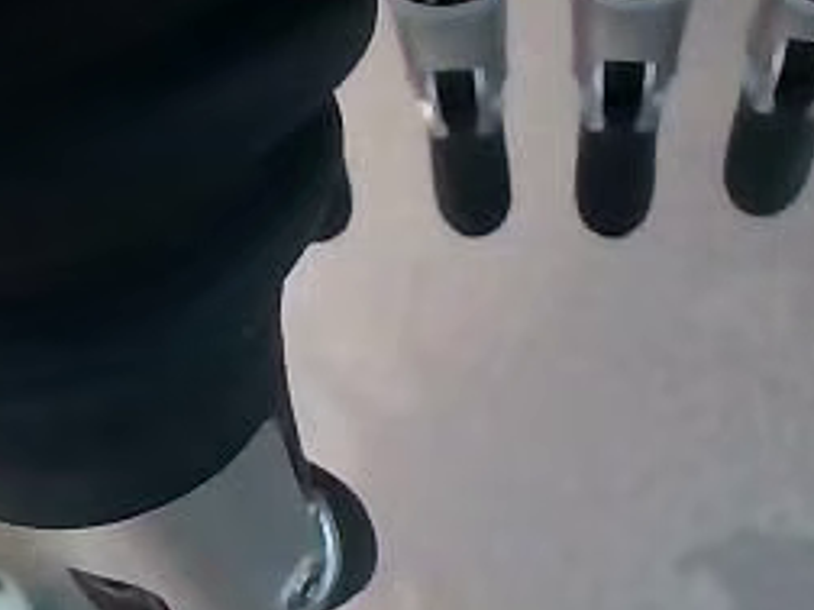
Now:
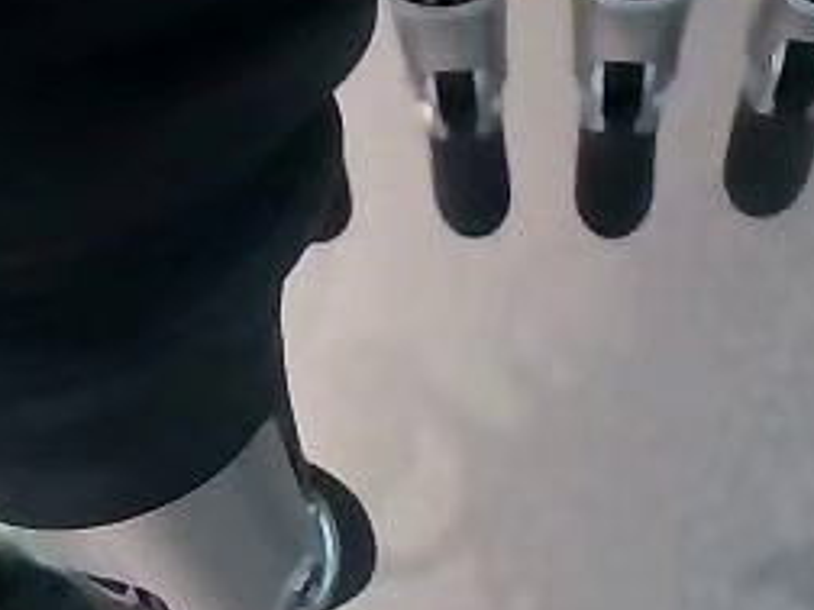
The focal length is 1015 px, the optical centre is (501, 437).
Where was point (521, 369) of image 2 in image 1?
[436, 423]
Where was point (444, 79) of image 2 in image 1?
on the gripper
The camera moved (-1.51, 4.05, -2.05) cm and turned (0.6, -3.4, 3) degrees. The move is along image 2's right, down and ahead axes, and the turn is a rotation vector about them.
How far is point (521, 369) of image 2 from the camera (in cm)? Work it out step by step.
In image 1: (436, 423)
Lens distortion: small
Without the rotation = (436, 423) rotated by (-0.6, 3.4, -3) degrees = (496, 435)
Disparity in y = 435 − 369 = 66 px
Pixels from centre = 435 − 437 = -2 px
Depth = (focal length × move down − pixels from centre × move ahead) / disparity = (1015 × 4.05 − (-2) × (-2.05)) / 66 = (4110.75 − 4.1) / 66 = 4106.65 / 66 = 62.2 cm
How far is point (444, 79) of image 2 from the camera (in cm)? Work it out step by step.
In image 1: it moves with the camera, so can't triangulate
Depth ≈ 16.5 cm
